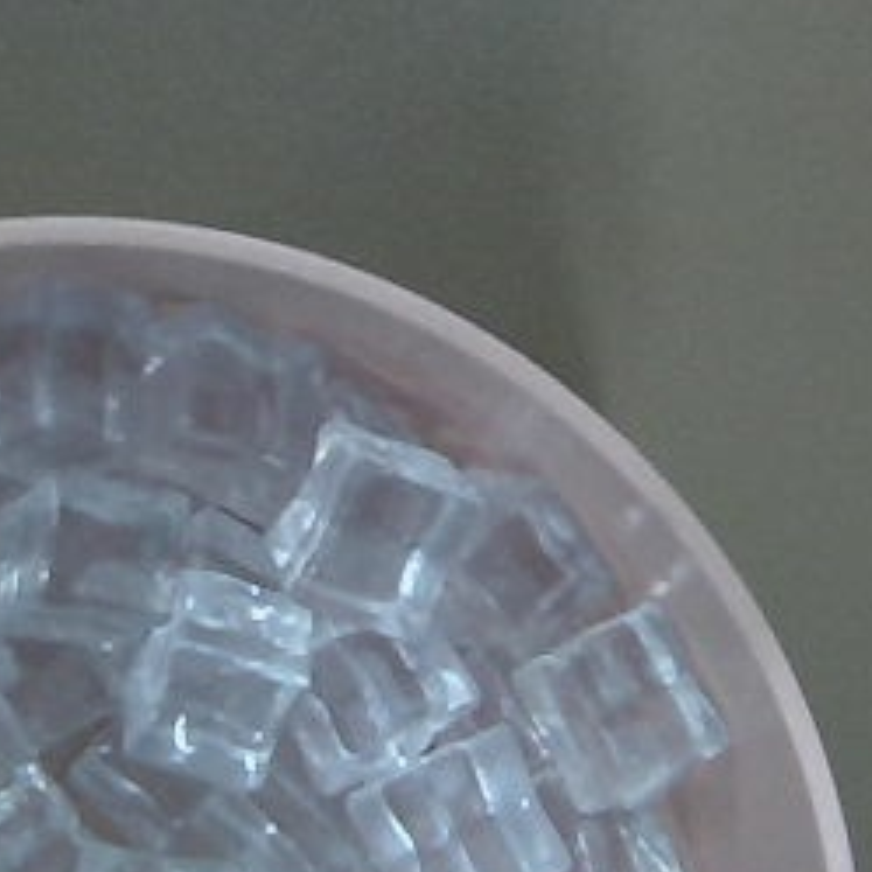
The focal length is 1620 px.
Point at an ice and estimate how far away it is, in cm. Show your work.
Location: (457, 835)
Edge pixels: (382, 871), (538, 798)
Size in pixels = sqrt((538 - 382)**2 + (871 - 798)**2) = 172 px
True size ~ 2.6 cm
Distance from the camera = focal length * true size / size in pixels = 1620 * 2.6 / 172 = 24.5 cm
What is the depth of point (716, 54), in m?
0.298
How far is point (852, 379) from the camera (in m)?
0.302
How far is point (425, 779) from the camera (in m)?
0.244
